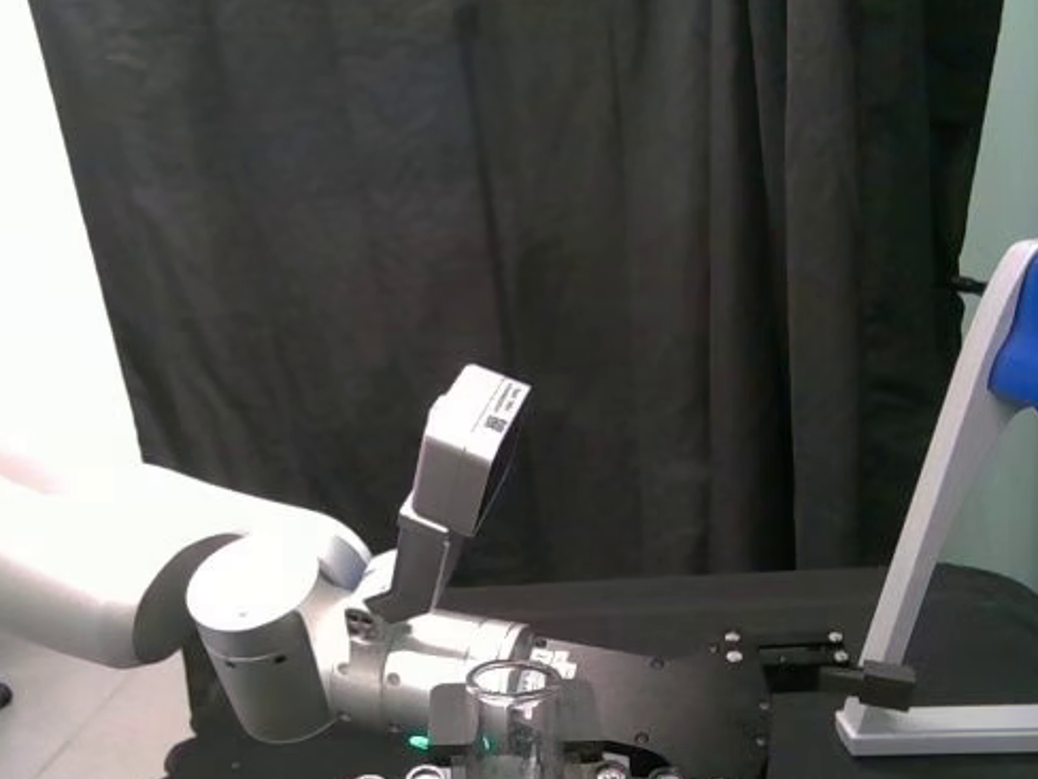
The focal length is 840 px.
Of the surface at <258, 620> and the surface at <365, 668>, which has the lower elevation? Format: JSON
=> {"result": "surface at <365, 668>"}
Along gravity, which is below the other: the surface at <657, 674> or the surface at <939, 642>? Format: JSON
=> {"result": "surface at <939, 642>"}
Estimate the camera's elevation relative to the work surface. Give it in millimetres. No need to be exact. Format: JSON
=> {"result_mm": 312}
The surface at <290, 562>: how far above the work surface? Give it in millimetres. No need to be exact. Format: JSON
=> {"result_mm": 171}
